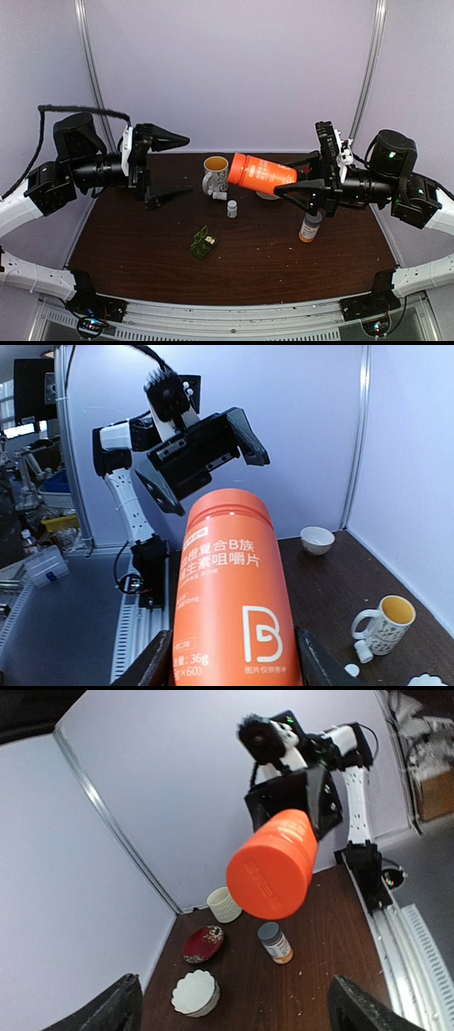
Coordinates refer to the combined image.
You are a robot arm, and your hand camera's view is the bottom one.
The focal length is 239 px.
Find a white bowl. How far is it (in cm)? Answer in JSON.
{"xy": [195, 993], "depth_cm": 54.6}
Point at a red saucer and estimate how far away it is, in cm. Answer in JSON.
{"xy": [203, 943], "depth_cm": 72.6}
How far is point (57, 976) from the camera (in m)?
0.488
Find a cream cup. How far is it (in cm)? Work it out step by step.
Pixel: (224, 904)
Edge pixels: (213, 891), (233, 920)
Size in pixels = sqrt((233 - 213)^2 + (920 - 891)^2) = 35 px
True size ≈ 12.1 cm
Distance from the camera = focal length * true size / size in pixels = 239 * 12.1 / 35 = 82.6 cm
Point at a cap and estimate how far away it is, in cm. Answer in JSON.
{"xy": [272, 870], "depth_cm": 13.6}
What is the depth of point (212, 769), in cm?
70.3
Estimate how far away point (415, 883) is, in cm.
51.9
